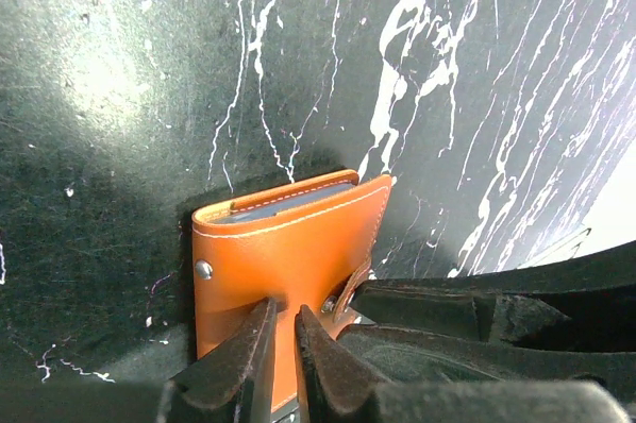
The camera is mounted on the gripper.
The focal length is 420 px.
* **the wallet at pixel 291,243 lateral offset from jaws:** 3mm right
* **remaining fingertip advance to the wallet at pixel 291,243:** 8mm
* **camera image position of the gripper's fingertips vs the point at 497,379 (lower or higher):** higher
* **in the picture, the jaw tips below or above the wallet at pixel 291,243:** below
